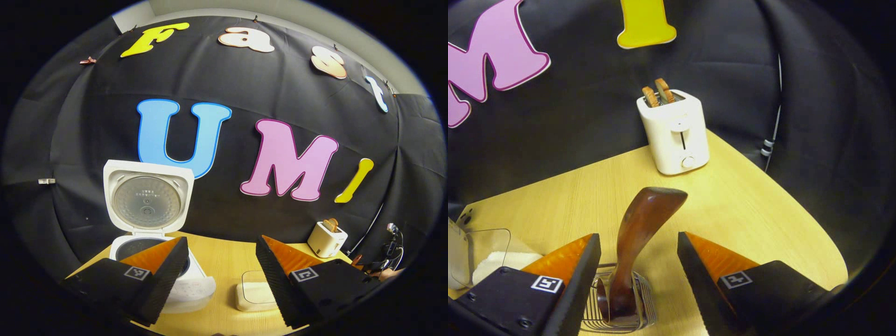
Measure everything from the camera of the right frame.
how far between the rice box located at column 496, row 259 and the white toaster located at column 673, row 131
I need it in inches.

18.6

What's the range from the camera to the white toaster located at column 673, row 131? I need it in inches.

12.7

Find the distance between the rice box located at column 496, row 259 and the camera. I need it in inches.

7.1

